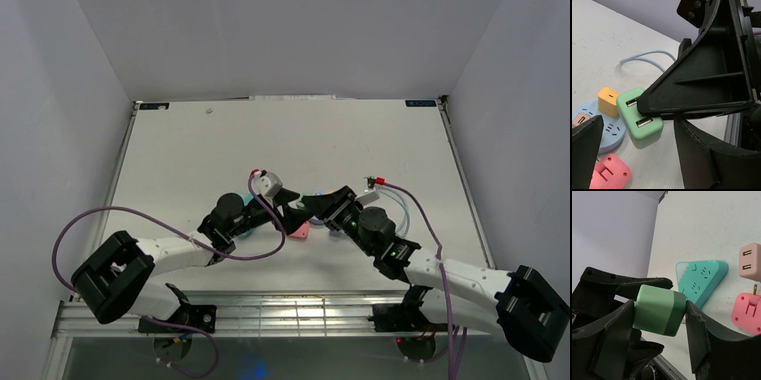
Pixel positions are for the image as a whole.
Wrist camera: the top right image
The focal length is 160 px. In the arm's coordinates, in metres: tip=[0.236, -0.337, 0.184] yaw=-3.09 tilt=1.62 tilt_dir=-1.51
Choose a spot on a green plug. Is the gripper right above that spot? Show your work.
Green plug: pixel (639, 116)
Spot straight below the gripper: (637, 119)
Offset right in the picture: about -0.004 m
Offset up in the picture: about -0.015 m
Picture right, in the arm's axes = (cos(yaw), sin(yaw)) = (cos(-3.09), sin(-3.09)) = (-0.999, -0.052)
Picture up, in the arm's axes = (-sin(yaw), cos(yaw)) = (0.052, -0.999)
Move = offset right * picture right + offset up * picture up = -0.004 * (-0.999, -0.052) + (-0.015) * (0.052, -0.999) = (0.003, 0.015) m
Goal = tip + move = (0.236, -0.337) + (0.003, 0.015) = (0.239, -0.322) m
Length of the move = sqrt(0.003^2 + 0.015^2) = 0.015 m
Lined up (within 0.02 m)? 0.015 < 0.02, so yes
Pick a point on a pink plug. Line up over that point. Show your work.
Pink plug: pixel (609, 174)
Spot straight below the gripper: (637, 119)
Offset right in the picture: about -0.013 m
Offset up in the picture: about -0.002 m
Picture right, in the arm's axes = (cos(yaw), sin(yaw)) = (cos(-3.09), sin(-3.09)) = (-0.999, -0.052)
Picture up, in the arm's axes = (-sin(yaw), cos(yaw)) = (0.052, -0.999)
Move = offset right * picture right + offset up * picture up = -0.013 * (-0.999, -0.052) + (-0.002) * (0.052, -0.999) = (0.013, 0.003) m
Goal = tip + move = (0.236, -0.337) + (0.013, 0.003) = (0.249, -0.334) m
Length of the move = sqrt(0.013^2 + 0.003^2) = 0.013 m
Lined up to begin with (within 0.02 m)? 0.013 < 0.02, so yes
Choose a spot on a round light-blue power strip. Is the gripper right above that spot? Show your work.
Round light-blue power strip: pixel (612, 136)
Spot straight below the gripper: (637, 119)
Offset right in the picture: about -0.017 m
Offset up in the picture: about 0.058 m (as if seen from straight overhead; perspective puts the point's pixel below the landing spot)
Picture right, in the arm's axes = (cos(yaw), sin(yaw)) = (cos(-3.09), sin(-3.09)) = (-0.999, -0.052)
Picture up, in the arm's axes = (-sin(yaw), cos(yaw)) = (0.052, -0.999)
Move = offset right * picture right + offset up * picture up = -0.017 * (-0.999, -0.052) + 0.058 * (0.052, -0.999) = (0.020, -0.057) m
Goal = tip + move = (0.236, -0.337) + (0.020, -0.057) = (0.256, -0.394) m
Length of the move = sqrt(0.020^2 + (-0.057)^2) = 0.060 m
Lined up (within 0.02 m)? 0.060 >= 0.02, so no
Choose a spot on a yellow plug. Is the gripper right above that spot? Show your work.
Yellow plug: pixel (608, 101)
Spot straight below the gripper: (637, 119)
Offset right in the picture: about -0.033 m
Offset up in the picture: about 0.096 m
Picture right, in the arm's axes = (cos(yaw), sin(yaw)) = (cos(-3.09), sin(-3.09)) = (-0.999, -0.052)
Picture up, in the arm's axes = (-sin(yaw), cos(yaw)) = (0.052, -0.999)
Move = offset right * picture right + offset up * picture up = -0.033 * (-0.999, -0.052) + 0.096 * (0.052, -0.999) = (0.038, -0.094) m
Goal = tip + move = (0.236, -0.337) + (0.038, -0.094) = (0.274, -0.431) m
Length of the move = sqrt(0.038^2 + (-0.094)^2) = 0.101 m
Lined up (within 0.02 m)? 0.101 >= 0.02, so no
